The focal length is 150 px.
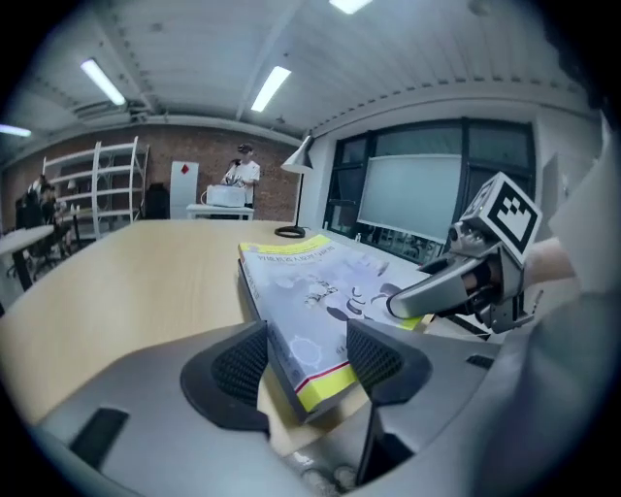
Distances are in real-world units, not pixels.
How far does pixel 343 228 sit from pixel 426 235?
1.758 metres

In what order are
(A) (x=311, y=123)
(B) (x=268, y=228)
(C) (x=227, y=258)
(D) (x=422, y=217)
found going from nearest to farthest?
(C) (x=227, y=258) < (B) (x=268, y=228) < (D) (x=422, y=217) < (A) (x=311, y=123)

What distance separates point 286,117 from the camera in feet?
8.818

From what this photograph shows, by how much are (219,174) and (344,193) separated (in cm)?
299.9

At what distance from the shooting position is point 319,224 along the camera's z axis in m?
3.585

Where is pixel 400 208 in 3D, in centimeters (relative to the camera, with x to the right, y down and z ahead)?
(144.7, -65.6, 208.5)

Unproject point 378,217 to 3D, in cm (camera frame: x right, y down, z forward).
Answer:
(122.7, -55.5, 243.1)

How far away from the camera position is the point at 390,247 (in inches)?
92.87

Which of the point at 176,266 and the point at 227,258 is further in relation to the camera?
the point at 227,258

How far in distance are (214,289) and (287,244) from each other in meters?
0.346

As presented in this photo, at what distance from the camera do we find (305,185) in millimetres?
3779

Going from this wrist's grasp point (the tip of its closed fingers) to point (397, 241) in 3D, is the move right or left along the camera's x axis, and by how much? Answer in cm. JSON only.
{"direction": "right", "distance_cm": 145.8}

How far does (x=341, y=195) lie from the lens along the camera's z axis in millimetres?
3273

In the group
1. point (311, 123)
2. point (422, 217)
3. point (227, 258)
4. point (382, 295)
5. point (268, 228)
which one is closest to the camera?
point (382, 295)

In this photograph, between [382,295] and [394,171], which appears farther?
[394,171]

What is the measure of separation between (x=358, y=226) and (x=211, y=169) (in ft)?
11.783

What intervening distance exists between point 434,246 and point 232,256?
7.906ft

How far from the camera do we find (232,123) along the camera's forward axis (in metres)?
2.391

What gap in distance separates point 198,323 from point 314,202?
139.11 inches

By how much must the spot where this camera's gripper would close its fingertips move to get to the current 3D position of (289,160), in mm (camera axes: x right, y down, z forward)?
(-95, -437, 465)

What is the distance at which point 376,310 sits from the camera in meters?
0.151

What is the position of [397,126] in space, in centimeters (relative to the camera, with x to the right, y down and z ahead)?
(154.4, -216.4, 190.4)

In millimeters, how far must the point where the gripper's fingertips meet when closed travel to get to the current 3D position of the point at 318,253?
164

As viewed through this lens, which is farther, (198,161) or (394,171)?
(198,161)

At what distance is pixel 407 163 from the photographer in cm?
188.5

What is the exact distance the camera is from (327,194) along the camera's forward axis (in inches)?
133.72
